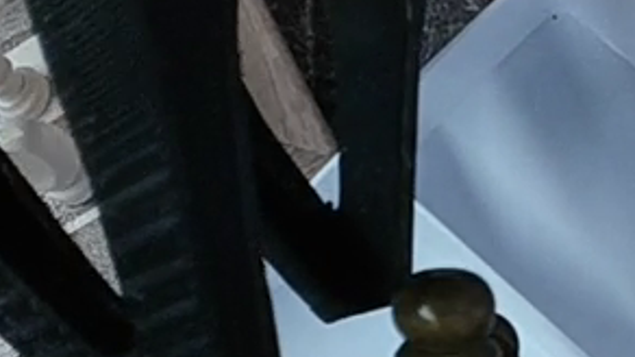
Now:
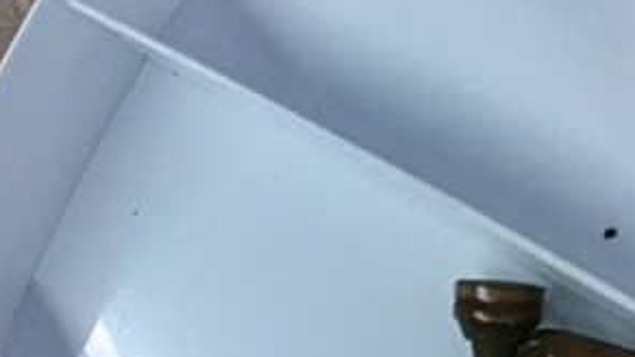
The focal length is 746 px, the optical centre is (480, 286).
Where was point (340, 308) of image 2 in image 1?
out of view
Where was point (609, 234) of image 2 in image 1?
out of view
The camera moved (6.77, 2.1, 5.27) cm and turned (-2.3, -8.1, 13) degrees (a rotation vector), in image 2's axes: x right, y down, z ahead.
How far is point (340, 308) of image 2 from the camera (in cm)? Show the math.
Same point in image 1: out of view, so can't triangulate
Depth by eye ≈ 14.0 cm
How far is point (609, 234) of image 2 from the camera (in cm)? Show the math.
Same point in image 1: out of view, so can't triangulate
Depth by eye ≈ 13.4 cm
